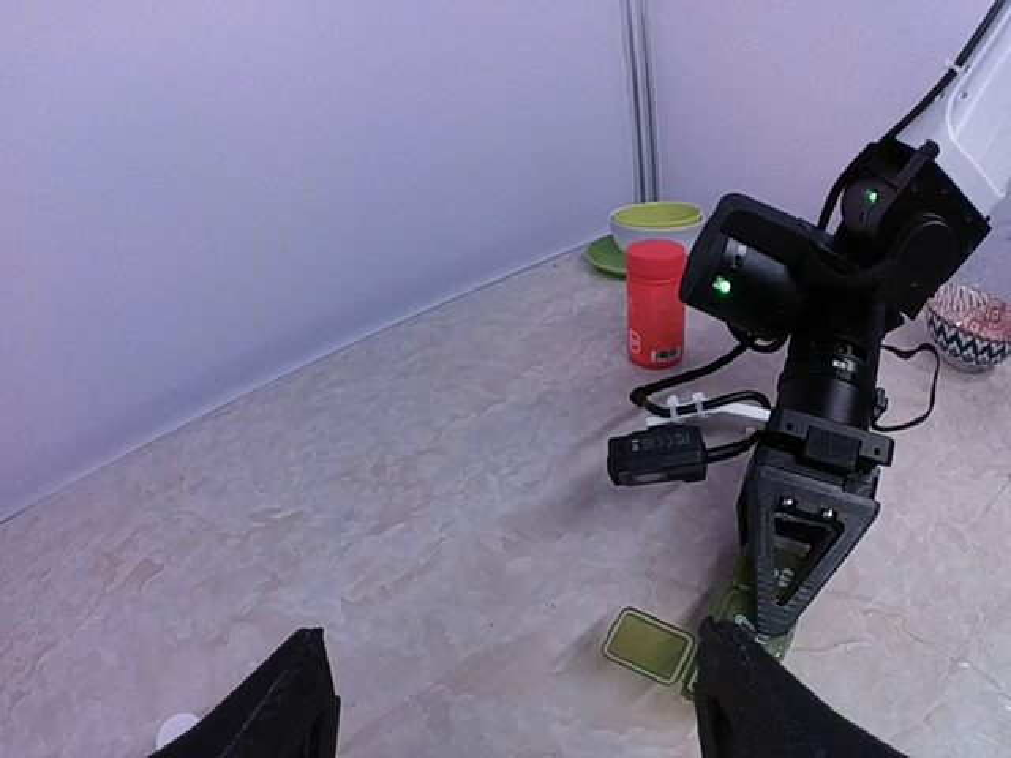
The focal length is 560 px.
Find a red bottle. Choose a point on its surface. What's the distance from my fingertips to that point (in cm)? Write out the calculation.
Where the fingertips would meet: at (514, 655), depth ≈ 9.4 cm
Red bottle: at (657, 261), depth ≈ 44.3 cm
Ahead = object depth - fingertip depth = 44.3 - 9.4 = 34.9 cm
Right of the fingertips ≈ 12.3 cm
Down from the fingertips ≈ -14.8 cm
Distance = √(ahead² + right² + down²) = √(34.9² + 12.3² + (-14.8)²) = 39.9 cm
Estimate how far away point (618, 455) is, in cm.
29.3
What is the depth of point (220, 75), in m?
0.45
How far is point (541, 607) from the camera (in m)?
0.30
